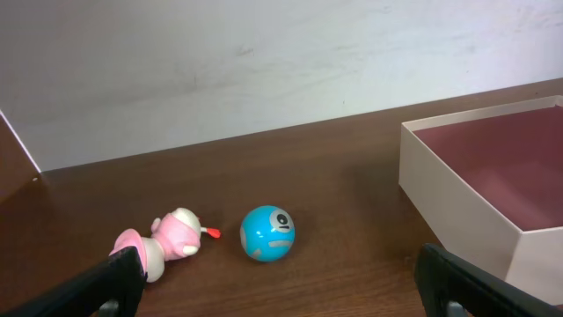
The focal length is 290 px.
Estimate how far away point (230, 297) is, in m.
0.287
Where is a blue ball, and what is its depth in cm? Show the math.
Location: (266, 228)
Edge pixels: (267, 206), (267, 261)
Apparent size = 261 − 206 = 55 px
Real size ≈ 5.5 cm
Depth = focal length × real size ÷ apparent size = 290 × 5.5 ÷ 55 = 29.0 cm
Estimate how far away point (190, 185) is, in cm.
49.0
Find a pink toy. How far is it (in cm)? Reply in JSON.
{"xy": [172, 245], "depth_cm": 32.0}
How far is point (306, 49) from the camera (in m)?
0.558
